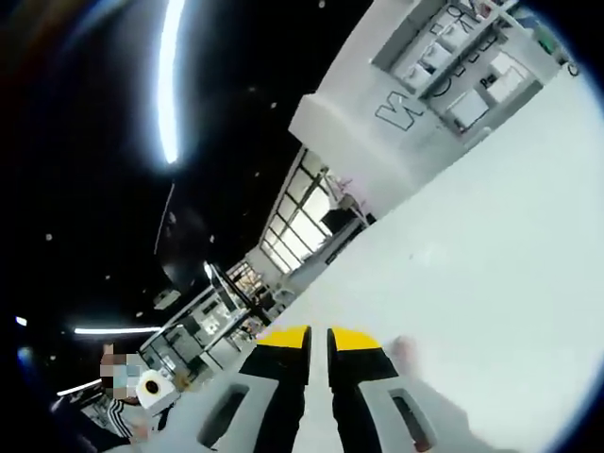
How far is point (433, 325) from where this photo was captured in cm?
17.0

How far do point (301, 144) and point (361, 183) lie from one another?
5.263ft

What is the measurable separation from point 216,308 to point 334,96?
6.029 m

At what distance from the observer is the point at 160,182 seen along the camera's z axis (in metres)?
1.945

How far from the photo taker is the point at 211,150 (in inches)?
88.16

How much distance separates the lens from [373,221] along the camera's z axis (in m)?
2.851

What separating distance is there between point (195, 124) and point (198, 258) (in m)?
1.870

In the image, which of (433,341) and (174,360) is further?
(174,360)

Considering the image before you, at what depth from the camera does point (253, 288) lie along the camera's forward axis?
5.006 m

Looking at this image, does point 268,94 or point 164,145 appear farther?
point 268,94

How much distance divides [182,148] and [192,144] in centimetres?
13.0

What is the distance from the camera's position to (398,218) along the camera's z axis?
75.7cm

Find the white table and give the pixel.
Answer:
(491,245)

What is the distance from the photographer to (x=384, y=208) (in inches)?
103.92

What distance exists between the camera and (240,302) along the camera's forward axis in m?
0.796

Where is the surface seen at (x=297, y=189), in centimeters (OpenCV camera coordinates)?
(-37.4, -104.9, 443.0)

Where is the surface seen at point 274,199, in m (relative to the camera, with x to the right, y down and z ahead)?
(-0.959, -0.861, 4.665)

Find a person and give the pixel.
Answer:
(118, 400)

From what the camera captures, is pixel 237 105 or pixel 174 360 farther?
pixel 174 360
